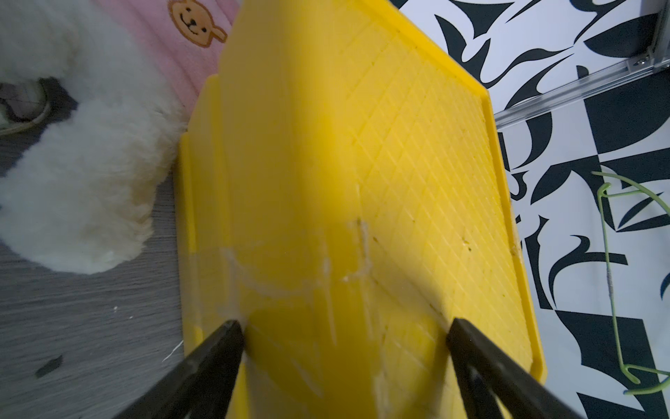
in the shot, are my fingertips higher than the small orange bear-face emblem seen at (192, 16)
no
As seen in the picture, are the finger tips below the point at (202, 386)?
no
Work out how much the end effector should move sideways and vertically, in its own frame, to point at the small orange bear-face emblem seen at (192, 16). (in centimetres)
11.5 centimetres to the left / 12.6 centimetres up
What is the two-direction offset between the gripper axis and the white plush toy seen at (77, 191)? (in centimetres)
15.3 centimetres to the left / 3.2 centimetres up
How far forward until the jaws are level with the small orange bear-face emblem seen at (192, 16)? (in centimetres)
~15.8 centimetres
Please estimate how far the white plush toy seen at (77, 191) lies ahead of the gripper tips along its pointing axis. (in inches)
~2.4 inches
